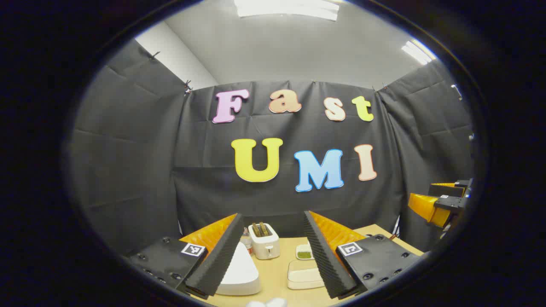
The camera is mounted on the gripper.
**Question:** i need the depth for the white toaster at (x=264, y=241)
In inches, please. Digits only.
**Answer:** 21.3

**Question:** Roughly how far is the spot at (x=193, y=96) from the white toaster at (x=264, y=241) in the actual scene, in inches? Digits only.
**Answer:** 57.0

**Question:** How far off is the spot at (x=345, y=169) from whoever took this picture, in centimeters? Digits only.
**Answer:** 88.8

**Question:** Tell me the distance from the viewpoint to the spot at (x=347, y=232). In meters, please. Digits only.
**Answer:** 0.083

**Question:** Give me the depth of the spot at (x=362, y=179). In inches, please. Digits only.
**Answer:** 32.5

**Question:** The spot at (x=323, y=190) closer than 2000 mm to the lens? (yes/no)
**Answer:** yes

